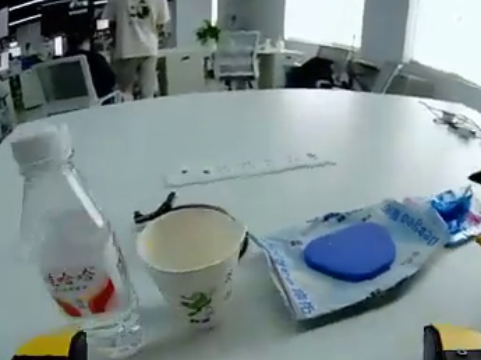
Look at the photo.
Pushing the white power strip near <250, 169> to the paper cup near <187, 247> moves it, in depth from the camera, closer
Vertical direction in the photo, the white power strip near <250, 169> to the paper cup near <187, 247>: down.
